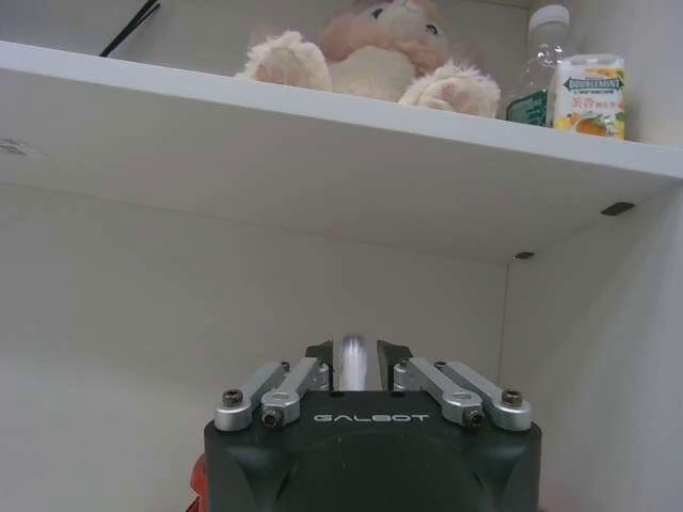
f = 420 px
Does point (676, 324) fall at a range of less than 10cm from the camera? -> no
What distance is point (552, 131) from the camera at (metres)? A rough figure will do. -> 0.23m
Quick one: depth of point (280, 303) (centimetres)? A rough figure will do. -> 45cm
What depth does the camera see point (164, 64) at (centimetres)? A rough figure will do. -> 51cm
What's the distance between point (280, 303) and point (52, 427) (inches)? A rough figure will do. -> 10in
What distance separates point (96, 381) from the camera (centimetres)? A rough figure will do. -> 43cm
